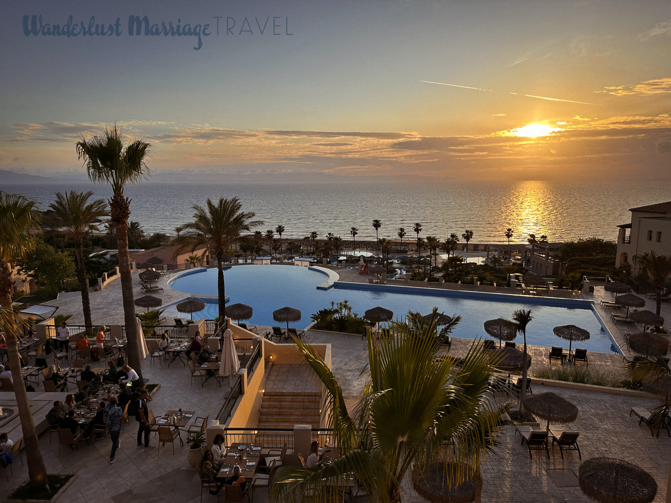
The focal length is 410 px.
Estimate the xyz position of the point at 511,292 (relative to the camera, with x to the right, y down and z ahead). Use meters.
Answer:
(12.98, 3.03, 30.33)

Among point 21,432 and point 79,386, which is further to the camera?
point 79,386

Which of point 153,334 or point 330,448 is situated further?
point 153,334

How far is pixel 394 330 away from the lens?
180 inches

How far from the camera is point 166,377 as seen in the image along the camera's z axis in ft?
46.8

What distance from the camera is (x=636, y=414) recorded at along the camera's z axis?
12.6 m

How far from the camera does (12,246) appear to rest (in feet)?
26.1

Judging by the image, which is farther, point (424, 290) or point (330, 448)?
point (424, 290)

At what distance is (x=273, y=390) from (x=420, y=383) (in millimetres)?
11869

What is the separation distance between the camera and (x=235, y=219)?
75.7 ft

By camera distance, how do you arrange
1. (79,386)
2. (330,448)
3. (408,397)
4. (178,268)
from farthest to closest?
(178,268), (79,386), (330,448), (408,397)

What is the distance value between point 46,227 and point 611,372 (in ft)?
98.2

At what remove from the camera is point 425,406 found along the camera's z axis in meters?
4.02

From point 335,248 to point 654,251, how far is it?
146 feet

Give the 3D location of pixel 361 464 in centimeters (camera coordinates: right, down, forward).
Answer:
(24, 196, 377)

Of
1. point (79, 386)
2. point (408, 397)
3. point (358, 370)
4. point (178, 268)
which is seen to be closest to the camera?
point (408, 397)

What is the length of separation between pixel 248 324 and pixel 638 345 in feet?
61.6

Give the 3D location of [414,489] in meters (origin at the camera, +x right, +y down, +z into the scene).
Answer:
(1.67, 5.06, 8.72)

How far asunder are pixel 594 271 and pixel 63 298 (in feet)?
159

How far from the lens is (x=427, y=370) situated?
406cm

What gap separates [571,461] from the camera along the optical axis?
1055cm

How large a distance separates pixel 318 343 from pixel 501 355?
14826mm

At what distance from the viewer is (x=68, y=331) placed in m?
16.2
